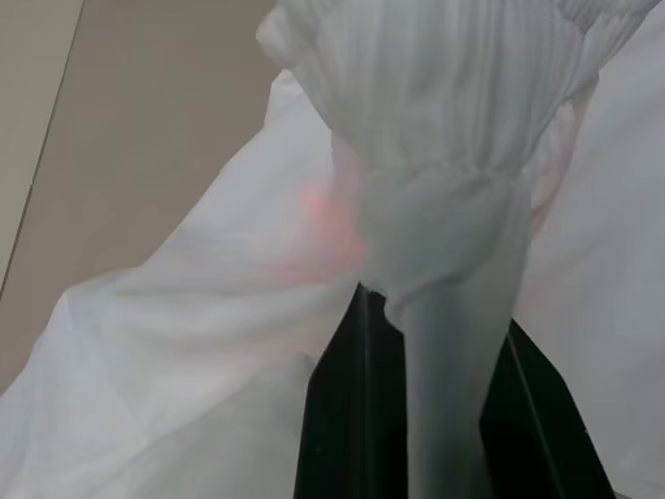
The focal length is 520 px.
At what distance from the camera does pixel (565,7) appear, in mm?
It's roughly 66 millimetres from the lens.

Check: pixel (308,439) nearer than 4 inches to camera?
Yes

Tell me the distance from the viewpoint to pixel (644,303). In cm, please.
Around 15.5 centimetres.

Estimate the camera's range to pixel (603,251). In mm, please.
About 164 millimetres from the camera.

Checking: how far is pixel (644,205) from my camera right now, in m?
Estimated at 0.167 metres.

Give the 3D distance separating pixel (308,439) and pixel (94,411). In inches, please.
Straight line: 4.8 inches.

